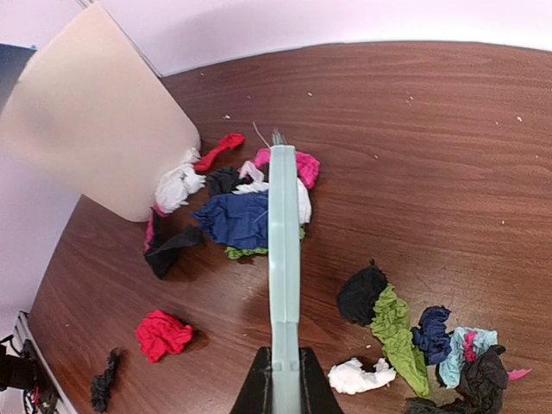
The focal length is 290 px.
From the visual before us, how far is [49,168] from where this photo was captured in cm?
27.3

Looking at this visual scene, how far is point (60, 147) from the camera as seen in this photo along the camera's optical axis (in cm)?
25.6

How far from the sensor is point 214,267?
31.7 cm

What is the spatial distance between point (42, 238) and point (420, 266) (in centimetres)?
70.7

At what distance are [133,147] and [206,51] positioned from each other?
1.238ft

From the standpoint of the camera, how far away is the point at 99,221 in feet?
1.561

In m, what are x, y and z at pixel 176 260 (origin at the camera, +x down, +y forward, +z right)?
(0.069, 0.344, -0.129)

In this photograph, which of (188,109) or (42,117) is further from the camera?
(188,109)

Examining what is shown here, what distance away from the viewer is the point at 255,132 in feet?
1.319

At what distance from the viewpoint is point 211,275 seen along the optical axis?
31.3 cm

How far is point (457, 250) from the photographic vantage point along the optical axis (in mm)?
220

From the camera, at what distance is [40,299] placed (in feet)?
1.513

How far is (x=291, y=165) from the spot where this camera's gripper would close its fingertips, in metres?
0.071

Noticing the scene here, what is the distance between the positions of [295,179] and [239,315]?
215 mm

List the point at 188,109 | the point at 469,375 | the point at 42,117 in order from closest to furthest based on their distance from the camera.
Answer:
the point at 469,375 → the point at 42,117 → the point at 188,109

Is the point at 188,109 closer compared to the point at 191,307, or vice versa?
the point at 191,307

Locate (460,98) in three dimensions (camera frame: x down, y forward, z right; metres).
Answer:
(-0.128, 0.291, 0.217)

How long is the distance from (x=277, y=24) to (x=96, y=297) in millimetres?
564

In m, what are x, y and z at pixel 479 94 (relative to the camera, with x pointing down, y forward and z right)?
(-0.135, 0.282, 0.243)

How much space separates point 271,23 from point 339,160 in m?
0.339

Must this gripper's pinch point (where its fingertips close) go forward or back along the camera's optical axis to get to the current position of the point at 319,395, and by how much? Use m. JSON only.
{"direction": "back", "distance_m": 0.028}

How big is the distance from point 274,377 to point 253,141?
0.352 meters

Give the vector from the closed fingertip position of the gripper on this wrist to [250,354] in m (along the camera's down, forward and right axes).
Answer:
(0.086, 0.159, -0.029)

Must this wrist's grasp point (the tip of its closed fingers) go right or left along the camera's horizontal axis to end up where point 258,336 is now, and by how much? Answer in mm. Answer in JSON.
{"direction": "left", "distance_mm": 22}

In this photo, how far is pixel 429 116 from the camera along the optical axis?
29.8cm

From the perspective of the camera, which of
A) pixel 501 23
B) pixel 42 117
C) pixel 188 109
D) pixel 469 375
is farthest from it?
pixel 188 109

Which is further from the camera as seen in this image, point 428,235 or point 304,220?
point 304,220
